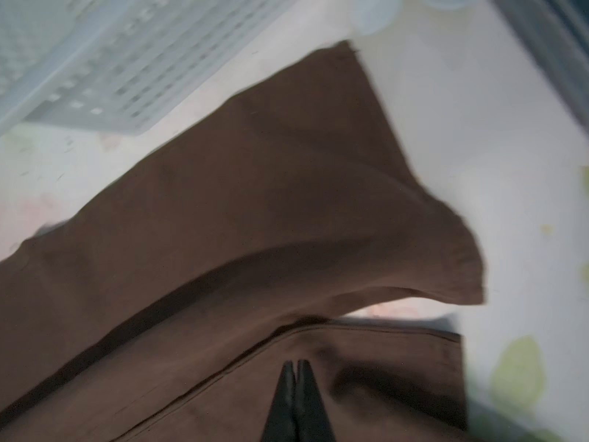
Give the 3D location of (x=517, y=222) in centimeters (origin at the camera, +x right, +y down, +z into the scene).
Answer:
(15.6, 0.1, 17.6)

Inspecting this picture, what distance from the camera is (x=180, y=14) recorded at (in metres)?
0.137

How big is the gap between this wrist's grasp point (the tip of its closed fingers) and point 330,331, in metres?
0.103

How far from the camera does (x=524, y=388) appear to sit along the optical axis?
16.8cm

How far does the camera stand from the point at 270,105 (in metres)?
0.204

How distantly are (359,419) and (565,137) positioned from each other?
0.234 meters

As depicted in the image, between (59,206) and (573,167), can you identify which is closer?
(573,167)

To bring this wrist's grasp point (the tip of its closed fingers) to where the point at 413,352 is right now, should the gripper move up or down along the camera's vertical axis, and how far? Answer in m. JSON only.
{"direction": "down", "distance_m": 0.037}

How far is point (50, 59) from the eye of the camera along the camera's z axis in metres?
0.110

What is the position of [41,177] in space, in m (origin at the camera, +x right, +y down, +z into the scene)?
(-0.243, -0.039, 0.236)

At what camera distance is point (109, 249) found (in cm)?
22.0

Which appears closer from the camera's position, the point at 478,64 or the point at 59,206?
the point at 478,64

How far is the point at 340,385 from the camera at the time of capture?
7.23 inches

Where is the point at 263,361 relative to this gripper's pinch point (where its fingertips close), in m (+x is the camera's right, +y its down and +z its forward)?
(-0.022, 0.052, 0.101)

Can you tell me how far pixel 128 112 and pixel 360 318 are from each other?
8.73 inches

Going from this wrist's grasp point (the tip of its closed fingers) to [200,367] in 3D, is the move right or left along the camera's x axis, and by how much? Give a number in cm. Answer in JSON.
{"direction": "left", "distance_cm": 7.5}

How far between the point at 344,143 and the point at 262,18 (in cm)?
11.1

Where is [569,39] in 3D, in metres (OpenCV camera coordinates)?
(0.195, -0.121, 0.182)

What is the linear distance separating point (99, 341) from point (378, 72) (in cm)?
31.6

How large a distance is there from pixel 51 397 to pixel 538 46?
45.9 centimetres

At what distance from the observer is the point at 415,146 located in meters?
0.189

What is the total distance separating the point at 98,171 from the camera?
0.748ft

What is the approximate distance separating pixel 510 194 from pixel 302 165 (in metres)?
0.150

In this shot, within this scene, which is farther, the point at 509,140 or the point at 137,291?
the point at 137,291

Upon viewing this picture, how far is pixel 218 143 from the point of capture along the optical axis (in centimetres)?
20.9
